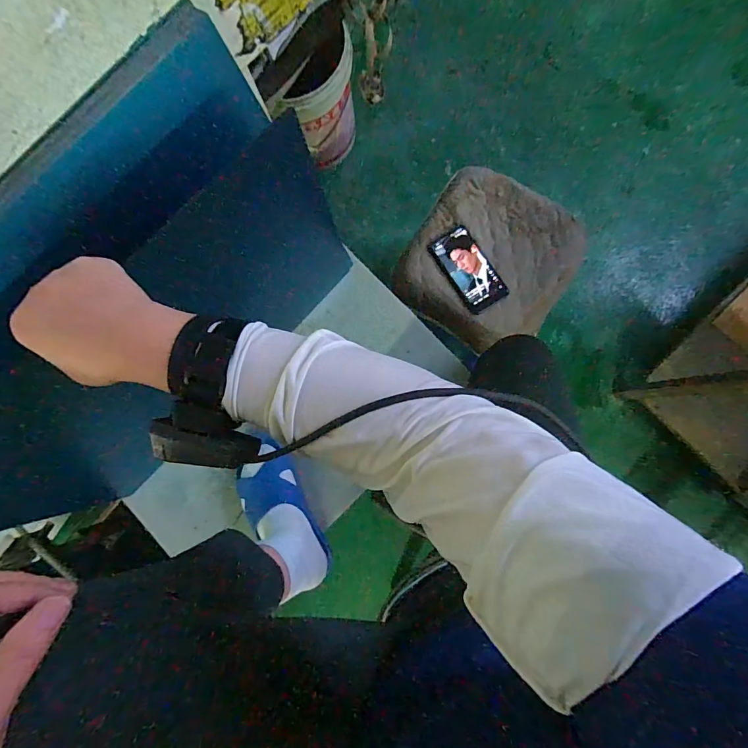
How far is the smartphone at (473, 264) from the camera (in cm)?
79.4
